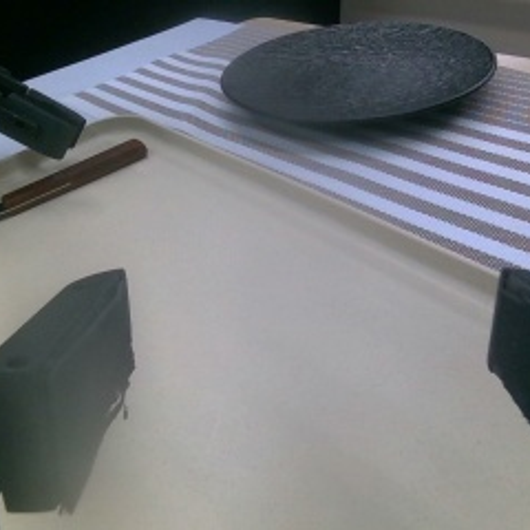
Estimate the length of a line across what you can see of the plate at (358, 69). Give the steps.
Actual size ~ 20.3 cm
Edges: (224, 72), (493, 72)
Apparent size = 493 - 224 = 269 px
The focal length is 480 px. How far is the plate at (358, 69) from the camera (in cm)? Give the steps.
Depth = focal length * actual size / apparent size = 480 * 20.3 / 269 = 36.2 cm
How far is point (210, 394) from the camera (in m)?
0.18
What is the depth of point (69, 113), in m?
0.30
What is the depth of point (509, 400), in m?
0.16
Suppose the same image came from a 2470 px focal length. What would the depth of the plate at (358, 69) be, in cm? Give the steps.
Depth = focal length * actual size / apparent size = 2470 * 20.3 / 269 = 186.4 cm
